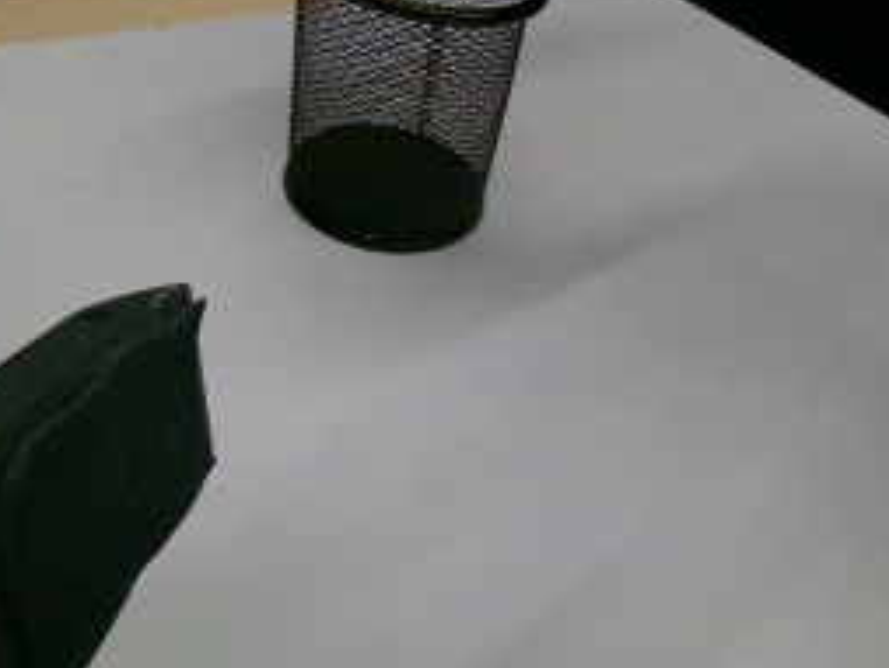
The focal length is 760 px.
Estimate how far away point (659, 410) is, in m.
0.267
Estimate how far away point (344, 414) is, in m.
0.234
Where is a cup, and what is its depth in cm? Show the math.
Location: (362, 183)
Edges: (295, 78), (512, 78)
Size in pixels = 512 − 295 = 217 px
Actual size ≈ 7.6 cm
Depth = focal length × actual size / size in pixels = 760 × 7.6 / 217 = 26.6 cm
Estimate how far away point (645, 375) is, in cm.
27.9
